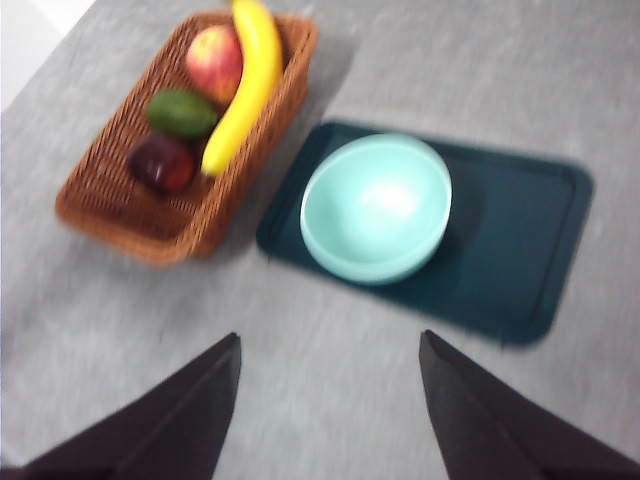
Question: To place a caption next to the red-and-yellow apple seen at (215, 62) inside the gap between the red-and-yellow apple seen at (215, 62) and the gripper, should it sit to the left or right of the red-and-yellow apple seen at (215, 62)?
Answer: right

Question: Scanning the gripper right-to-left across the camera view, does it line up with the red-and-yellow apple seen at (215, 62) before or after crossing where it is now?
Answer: after

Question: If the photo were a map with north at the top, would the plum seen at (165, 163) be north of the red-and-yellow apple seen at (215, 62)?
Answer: no

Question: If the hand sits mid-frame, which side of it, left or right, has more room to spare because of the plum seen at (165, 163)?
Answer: right

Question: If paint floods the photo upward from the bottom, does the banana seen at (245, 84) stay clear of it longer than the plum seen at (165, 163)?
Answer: yes

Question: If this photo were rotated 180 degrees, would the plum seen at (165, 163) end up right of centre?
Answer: yes

